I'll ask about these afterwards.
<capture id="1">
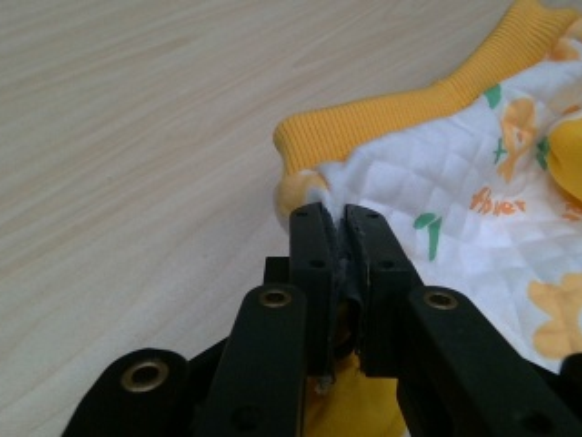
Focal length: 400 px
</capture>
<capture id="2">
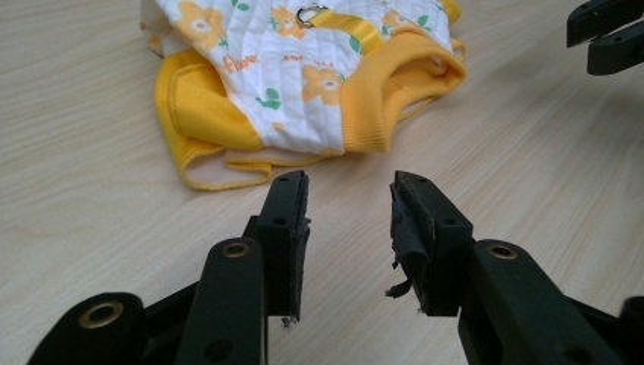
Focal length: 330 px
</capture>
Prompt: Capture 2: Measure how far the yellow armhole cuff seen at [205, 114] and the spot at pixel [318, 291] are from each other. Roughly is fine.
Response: 0.09 metres

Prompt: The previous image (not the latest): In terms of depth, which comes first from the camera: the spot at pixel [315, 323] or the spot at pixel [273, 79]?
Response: the spot at pixel [315, 323]

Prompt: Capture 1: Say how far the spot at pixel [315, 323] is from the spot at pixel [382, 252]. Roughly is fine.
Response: 0.02 metres

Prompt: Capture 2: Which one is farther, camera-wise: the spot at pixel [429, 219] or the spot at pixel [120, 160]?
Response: the spot at pixel [120, 160]

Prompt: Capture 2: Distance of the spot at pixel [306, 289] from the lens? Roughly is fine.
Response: 0.14 metres

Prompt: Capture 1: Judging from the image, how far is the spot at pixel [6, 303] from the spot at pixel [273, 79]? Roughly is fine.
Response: 0.17 metres

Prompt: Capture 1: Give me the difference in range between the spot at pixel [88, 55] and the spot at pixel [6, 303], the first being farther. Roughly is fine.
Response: 0.07 metres

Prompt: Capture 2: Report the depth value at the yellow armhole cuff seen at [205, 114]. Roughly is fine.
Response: 0.14 metres

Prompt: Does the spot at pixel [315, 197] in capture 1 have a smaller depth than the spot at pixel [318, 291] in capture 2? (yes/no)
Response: yes

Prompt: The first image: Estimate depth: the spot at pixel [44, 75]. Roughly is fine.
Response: 0.22 metres

